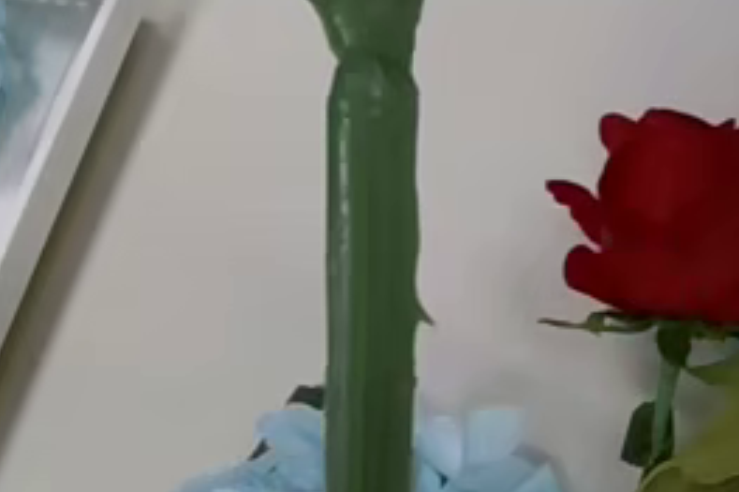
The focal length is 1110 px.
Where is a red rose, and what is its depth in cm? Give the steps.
Pixel: (681, 217)
Opposite edges: (691, 318), (696, 118)
Span in pixels = √((696 − 691)² + (318 − 118)²) = 200 px
Actual span ≈ 5.8 cm
Distance = focal length × actual span ÷ span in pixels = 1110 × 5.8 ÷ 200 = 32.2 cm
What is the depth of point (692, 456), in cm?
32.5
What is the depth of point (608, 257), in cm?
33.4
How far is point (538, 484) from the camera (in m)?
0.378
